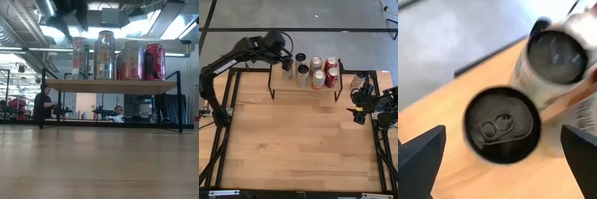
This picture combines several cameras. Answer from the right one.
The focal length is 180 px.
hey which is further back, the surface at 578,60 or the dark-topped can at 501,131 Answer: the surface at 578,60
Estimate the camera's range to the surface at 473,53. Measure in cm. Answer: 141cm
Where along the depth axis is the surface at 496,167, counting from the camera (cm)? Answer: 25cm
